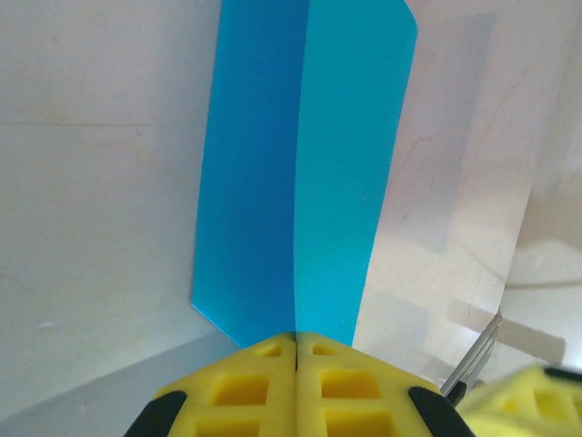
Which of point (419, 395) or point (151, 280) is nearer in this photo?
point (419, 395)

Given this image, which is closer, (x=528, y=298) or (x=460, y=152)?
(x=460, y=152)

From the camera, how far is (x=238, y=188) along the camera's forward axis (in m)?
0.095

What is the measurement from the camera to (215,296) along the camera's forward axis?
10.2 centimetres

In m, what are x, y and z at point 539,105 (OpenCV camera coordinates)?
(0.280, -0.127, 0.399)

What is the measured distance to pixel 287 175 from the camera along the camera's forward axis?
0.093m

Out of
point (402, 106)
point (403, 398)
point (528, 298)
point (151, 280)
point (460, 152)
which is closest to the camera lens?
point (403, 398)

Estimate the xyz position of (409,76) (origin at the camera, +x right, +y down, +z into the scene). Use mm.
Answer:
(55, -65, 164)

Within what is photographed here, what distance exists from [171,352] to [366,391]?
0.194 ft

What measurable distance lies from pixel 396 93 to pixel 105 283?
0.408ft

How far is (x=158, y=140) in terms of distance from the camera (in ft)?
0.276

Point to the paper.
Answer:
[300,182]

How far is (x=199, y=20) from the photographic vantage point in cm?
8.4

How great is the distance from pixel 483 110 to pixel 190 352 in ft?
0.837

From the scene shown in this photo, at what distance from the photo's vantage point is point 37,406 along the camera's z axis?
0.079 meters

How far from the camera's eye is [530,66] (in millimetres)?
327

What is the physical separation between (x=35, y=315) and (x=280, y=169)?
63 mm

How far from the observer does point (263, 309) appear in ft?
0.331
